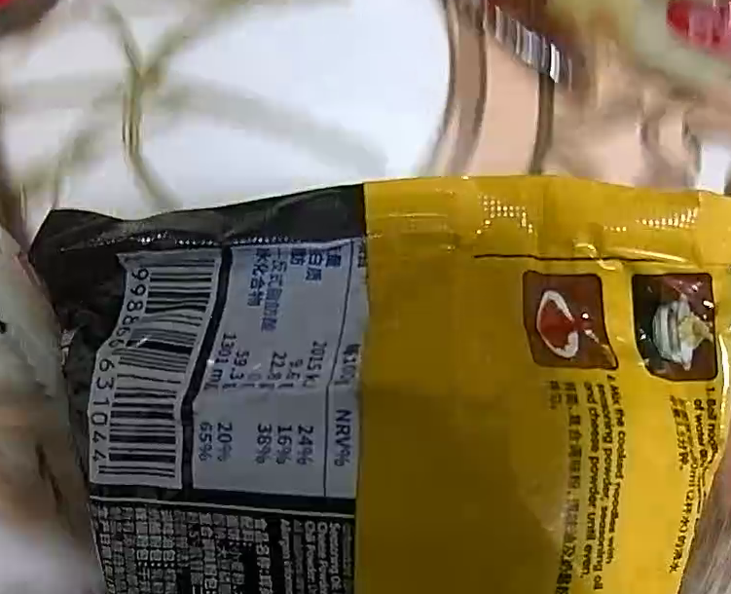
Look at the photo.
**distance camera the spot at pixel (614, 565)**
6.6 cm

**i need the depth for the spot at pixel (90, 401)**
7.6 cm

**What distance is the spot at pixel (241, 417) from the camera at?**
7.3 cm

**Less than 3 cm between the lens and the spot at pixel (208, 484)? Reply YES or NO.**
NO

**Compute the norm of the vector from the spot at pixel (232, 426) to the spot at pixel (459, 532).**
3.1 cm

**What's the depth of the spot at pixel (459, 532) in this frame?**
6.8 cm

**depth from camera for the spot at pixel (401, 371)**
7.3 cm

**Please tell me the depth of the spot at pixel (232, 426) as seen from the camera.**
7.2 cm

